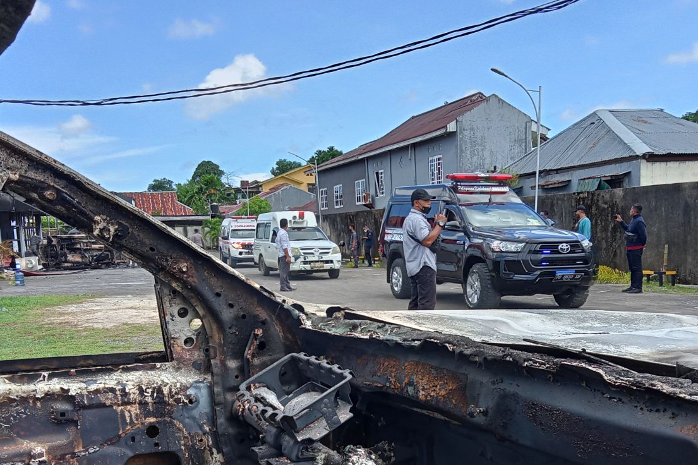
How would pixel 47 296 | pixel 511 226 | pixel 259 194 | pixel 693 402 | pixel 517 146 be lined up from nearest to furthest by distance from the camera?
pixel 693 402 < pixel 511 226 < pixel 47 296 < pixel 517 146 < pixel 259 194

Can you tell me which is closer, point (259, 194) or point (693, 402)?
point (693, 402)

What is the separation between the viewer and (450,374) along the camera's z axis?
1989 mm

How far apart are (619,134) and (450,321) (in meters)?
20.7

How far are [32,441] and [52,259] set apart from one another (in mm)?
29584

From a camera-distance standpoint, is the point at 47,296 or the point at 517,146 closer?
the point at 47,296

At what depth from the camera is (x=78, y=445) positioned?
6.99ft

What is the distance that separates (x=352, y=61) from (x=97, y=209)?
30.9 ft

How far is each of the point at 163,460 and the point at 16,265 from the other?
2013cm

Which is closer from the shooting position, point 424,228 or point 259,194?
point 424,228

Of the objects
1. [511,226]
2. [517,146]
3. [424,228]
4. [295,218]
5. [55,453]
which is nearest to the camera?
[55,453]

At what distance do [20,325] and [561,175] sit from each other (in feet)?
63.4

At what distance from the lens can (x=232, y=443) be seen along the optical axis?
7.58 ft

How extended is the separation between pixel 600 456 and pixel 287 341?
4.49 feet

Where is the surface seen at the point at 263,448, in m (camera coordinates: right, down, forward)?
(-0.31, 0.77, 2.11)

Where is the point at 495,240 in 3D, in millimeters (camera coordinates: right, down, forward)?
(2357, 126, 9396)

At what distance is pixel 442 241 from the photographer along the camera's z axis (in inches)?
417

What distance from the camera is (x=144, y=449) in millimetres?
2203

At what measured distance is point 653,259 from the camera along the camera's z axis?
14.1 m

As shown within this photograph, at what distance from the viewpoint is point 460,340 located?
2088 mm

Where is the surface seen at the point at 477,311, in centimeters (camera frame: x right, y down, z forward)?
(79, 49, 362)

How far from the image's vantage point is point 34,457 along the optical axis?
6.77ft

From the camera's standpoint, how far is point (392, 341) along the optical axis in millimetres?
2250
